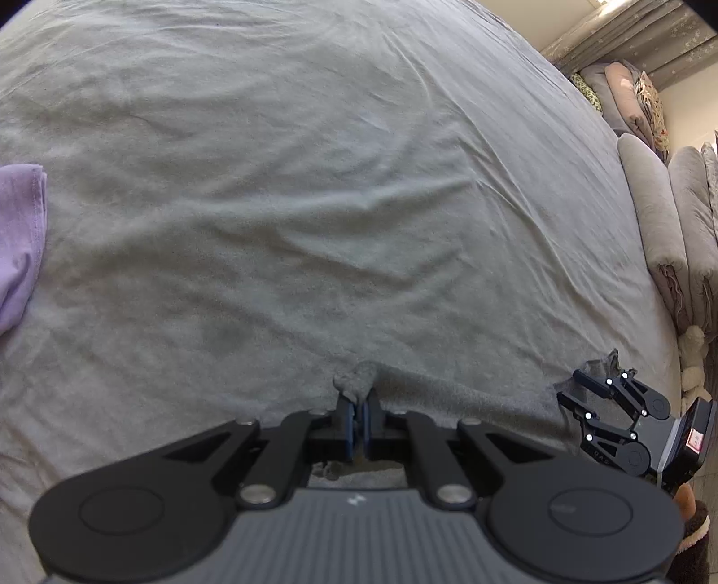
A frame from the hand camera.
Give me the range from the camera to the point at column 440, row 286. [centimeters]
It's roughly 28.8cm from the lens.
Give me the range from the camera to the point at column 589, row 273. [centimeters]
It's roughly 44.5cm from the lens.
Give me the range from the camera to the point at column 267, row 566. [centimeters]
It's roughly 4.1cm from the lens.
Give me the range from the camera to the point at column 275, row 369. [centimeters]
It's roughly 21.4cm from the lens.
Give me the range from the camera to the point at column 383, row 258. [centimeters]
It's roughly 26.9cm from the lens.
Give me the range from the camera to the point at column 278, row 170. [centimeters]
It's roughly 24.4cm from the lens.
